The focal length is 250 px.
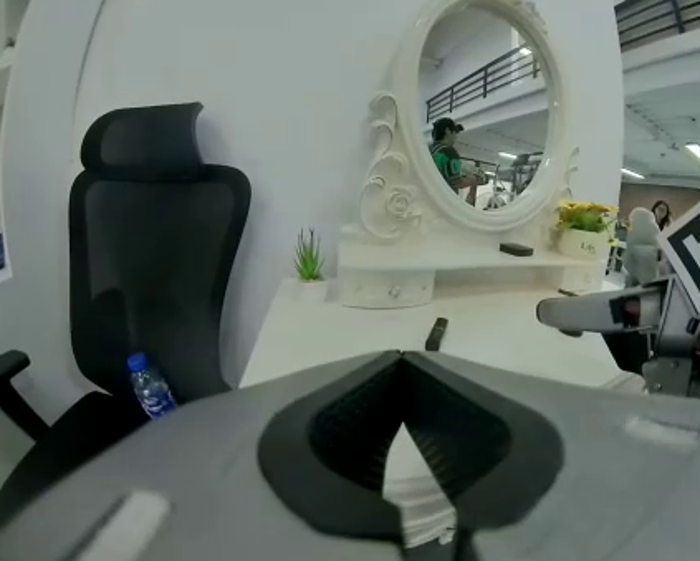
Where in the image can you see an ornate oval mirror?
(485, 124)

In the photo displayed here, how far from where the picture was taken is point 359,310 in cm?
45.5

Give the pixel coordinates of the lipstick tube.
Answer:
(436,333)

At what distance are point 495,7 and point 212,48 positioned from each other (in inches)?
29.63

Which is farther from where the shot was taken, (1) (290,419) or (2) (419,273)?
(2) (419,273)

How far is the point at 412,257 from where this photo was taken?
47.2cm

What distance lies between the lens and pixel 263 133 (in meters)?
0.524

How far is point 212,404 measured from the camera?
0.074m

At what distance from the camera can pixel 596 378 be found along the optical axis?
0.250 m

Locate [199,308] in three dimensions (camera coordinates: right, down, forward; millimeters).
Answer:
(-306, 65, 496)

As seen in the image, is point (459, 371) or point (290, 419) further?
point (459, 371)

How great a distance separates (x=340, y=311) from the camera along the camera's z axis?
1.470ft

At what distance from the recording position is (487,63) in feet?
1.420

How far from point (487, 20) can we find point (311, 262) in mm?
761

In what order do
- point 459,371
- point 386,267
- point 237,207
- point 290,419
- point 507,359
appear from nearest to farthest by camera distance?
point 290,419, point 459,371, point 507,359, point 386,267, point 237,207

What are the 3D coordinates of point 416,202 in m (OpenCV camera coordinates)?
(0.144, -0.170, 0.518)

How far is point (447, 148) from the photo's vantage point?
51.4cm

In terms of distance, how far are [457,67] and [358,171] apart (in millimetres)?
376

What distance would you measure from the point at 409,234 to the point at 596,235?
506 millimetres
